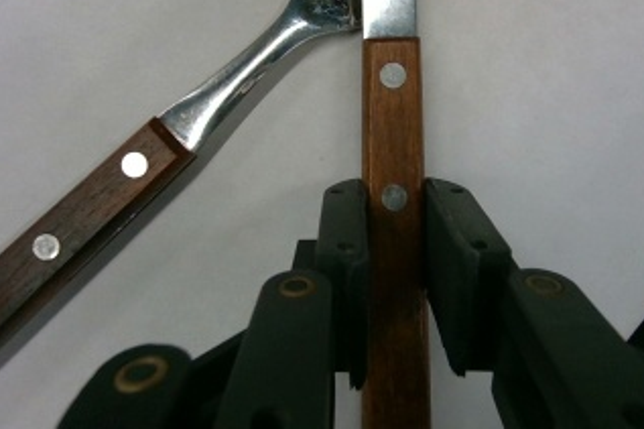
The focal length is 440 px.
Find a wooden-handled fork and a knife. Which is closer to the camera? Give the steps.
Wooden-handled fork: at (232, 84), depth ≈ 11.0 cm
Knife: at (393, 125), depth ≈ 8.8 cm
Depths: 8.8 < 11.0
Answer: knife
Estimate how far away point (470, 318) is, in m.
0.070
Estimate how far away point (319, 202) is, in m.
0.110
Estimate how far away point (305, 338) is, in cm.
5.5
